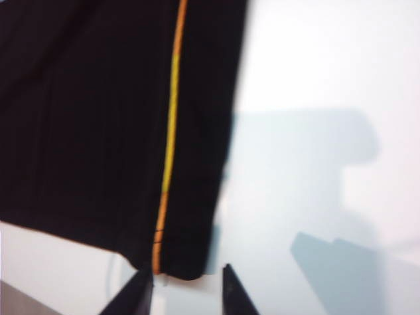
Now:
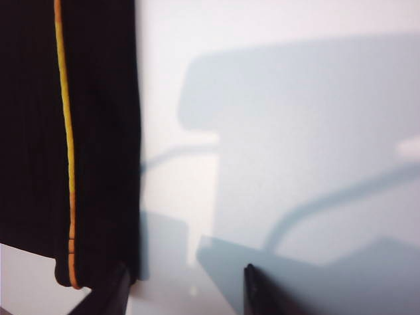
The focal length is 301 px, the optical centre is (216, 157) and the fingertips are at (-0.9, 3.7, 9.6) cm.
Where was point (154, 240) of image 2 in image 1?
[221, 240]
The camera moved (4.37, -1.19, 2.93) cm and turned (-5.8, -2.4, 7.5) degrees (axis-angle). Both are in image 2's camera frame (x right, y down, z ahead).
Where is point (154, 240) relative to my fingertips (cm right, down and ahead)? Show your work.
Same point in image 1: (221, 240)
Lens distortion: small
Without the rotation = (221, 240) rotated by (5.8, 2.4, -7.5) degrees = (242, 206)
Shift in x = 242 - 154 = 88 px
Pixels from centre = 242 - 216 = 26 px
Depth = (focal length · move right - pixels from centre · move ahead) / shift = (301 · 4.37 - 26 · 2.93) / 88 = (1315.37 - 76.18) / 88 = 1239.19 / 88 = 14.1 cm
Right of the camera = (x - centre x) · depth / focal length = (154 - 216) · 14.1 / 301 = -2.9 cm
Down from the camera = (y - centre y) · depth / focal length = (240 - 157) · 14.1 / 301 = 3.9 cm
Offset = (right, down, depth) - fingertips = (-2.9, 3.9, 14.1) - (-0.9, 3.7, 9.6) = (-2.0, 0.2, 4.5) cm
Between the fingers? no
